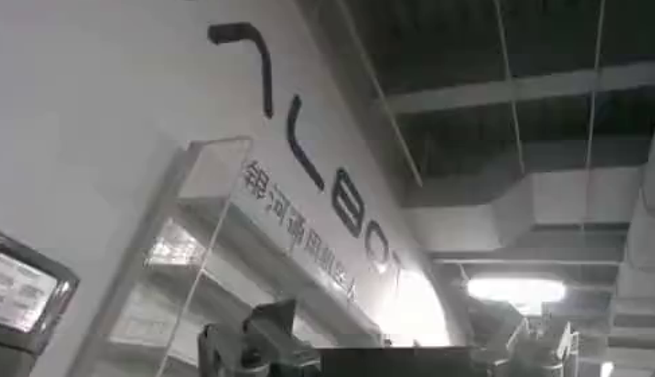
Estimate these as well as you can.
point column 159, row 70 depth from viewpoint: 210.8 cm
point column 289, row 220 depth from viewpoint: 300.2 cm
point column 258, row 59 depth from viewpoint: 276.9 cm
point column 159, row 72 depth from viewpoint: 210.8 cm
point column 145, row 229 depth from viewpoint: 201.7 cm
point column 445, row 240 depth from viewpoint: 538.2 cm
